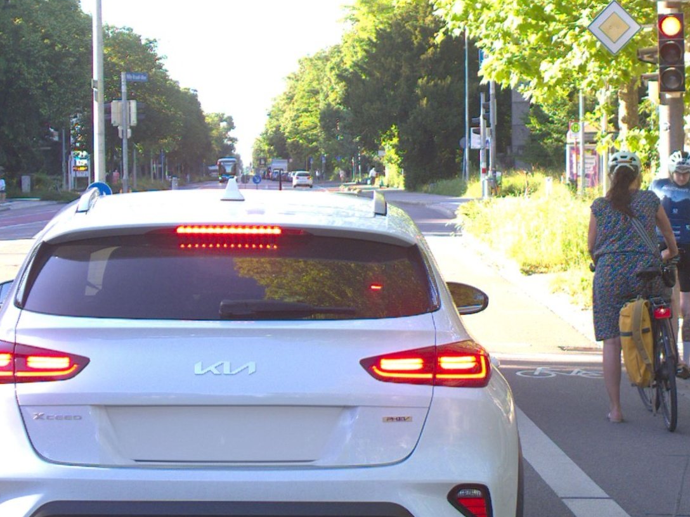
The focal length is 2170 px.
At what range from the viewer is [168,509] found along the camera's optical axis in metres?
6.06

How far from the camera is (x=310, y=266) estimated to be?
21.3 ft

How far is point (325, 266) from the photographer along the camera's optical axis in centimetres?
653

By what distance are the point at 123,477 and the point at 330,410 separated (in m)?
0.61

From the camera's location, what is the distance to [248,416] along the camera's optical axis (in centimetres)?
611

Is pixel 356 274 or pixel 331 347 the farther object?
pixel 356 274

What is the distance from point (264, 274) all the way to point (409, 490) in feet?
2.64

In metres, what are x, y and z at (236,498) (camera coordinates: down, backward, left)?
(0.67, -6.08, 0.30)

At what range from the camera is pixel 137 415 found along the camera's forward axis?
19.9ft

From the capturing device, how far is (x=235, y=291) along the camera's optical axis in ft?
20.2

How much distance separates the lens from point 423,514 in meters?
6.19

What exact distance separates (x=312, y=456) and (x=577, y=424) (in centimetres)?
780

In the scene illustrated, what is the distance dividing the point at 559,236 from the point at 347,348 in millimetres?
27609

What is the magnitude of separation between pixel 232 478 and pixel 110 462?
0.35 m

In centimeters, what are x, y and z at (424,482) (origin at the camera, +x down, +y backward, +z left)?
(63, -617, -22)

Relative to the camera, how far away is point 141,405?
6.11 meters

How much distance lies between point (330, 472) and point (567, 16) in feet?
60.8

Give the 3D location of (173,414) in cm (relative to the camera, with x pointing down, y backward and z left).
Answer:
(43, -611, 48)

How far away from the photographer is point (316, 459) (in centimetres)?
607

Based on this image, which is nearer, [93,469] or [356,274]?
[93,469]
